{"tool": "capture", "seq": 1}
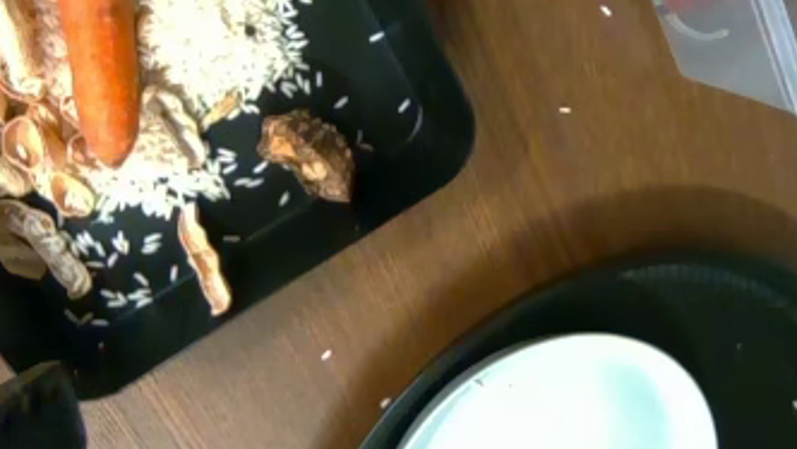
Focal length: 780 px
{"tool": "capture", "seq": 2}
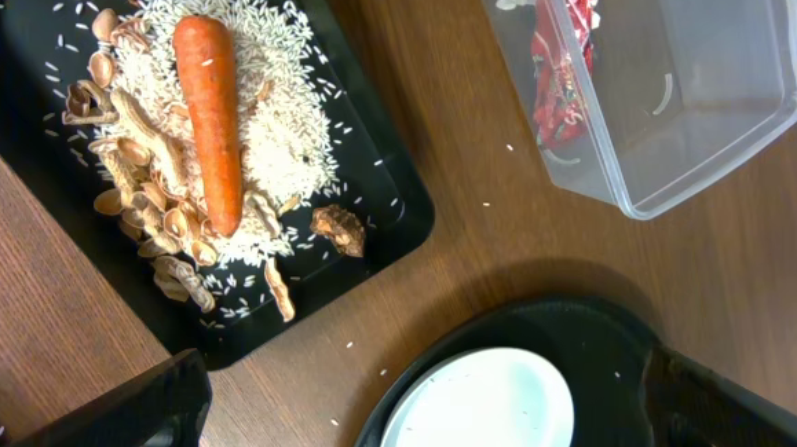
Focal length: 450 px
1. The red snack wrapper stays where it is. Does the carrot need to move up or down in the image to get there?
Down
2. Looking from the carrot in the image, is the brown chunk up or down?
Down
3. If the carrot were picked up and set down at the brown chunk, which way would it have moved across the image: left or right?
Right
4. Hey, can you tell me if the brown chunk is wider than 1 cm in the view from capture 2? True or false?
True
